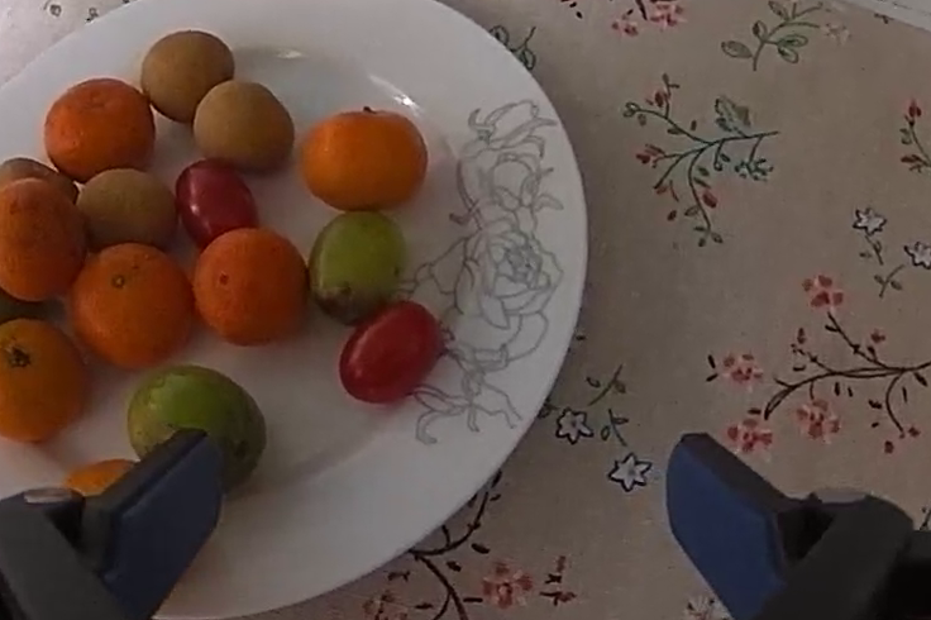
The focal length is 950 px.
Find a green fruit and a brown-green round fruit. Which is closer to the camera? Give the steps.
Green fruit: at (184, 395), depth ≈ 21.1 cm
Brown-green round fruit: at (184, 63), depth ≈ 27.3 cm
Compare the depths: 21.1 < 27.3
Answer: green fruit
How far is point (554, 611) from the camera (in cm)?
20.7
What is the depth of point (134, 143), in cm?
26.4
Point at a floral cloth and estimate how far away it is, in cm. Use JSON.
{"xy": [844, 218], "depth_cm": 25.5}
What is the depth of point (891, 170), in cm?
26.1
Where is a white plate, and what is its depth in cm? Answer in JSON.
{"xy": [352, 481], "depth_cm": 21.7}
